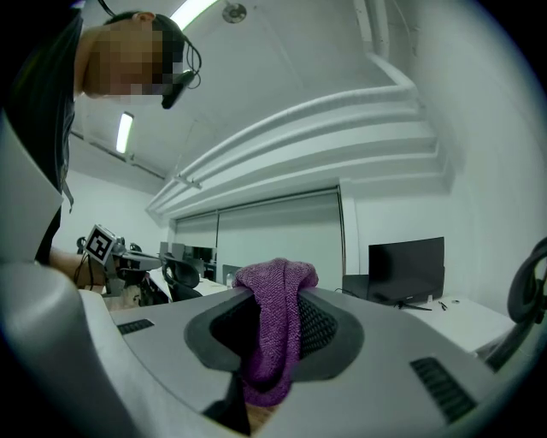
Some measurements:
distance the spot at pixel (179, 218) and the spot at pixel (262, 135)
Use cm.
Roughly 258.2 centimeters.
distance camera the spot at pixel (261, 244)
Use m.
Maybe 1.494 meters.
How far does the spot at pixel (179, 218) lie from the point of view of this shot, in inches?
Somewhere near 101.7 inches.
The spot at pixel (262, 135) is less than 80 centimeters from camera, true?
No.
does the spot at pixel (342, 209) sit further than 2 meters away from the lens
No.
